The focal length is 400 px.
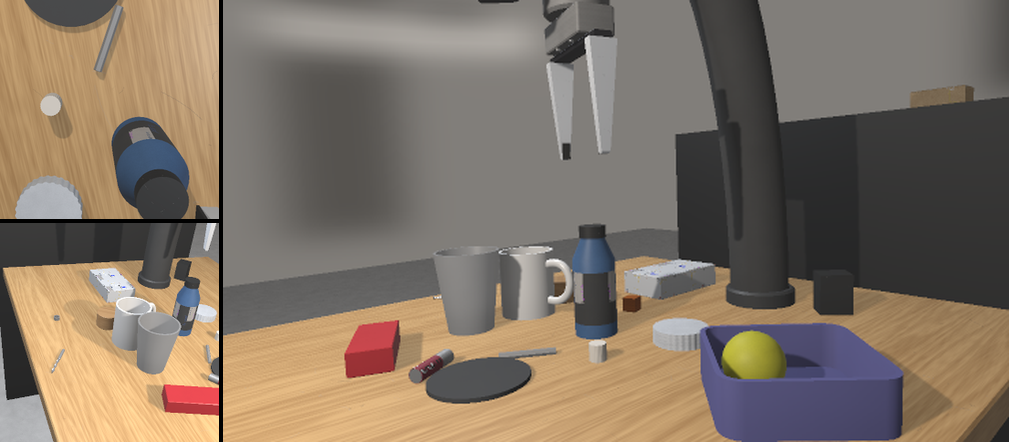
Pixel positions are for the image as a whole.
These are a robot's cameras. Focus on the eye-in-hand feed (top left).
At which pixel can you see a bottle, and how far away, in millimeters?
[150,171], 240 millimeters

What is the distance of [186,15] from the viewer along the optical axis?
1.089 ft

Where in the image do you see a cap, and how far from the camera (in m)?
(51, 104), 0.325 m

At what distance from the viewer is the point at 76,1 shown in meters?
0.322

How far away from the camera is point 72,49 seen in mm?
334

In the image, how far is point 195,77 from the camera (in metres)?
0.342

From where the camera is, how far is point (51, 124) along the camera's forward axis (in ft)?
1.132

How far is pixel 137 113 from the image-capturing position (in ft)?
1.136

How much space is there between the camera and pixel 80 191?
358 millimetres
